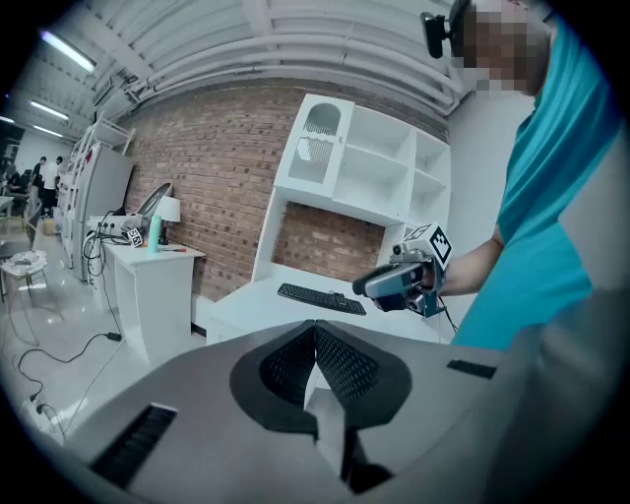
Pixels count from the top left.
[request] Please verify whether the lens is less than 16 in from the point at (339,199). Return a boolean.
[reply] False
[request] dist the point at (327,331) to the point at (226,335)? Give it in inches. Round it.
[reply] 17
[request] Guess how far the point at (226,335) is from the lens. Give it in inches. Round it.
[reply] 15
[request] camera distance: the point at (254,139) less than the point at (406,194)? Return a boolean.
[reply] False
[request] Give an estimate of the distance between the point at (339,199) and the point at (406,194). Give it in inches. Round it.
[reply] 15
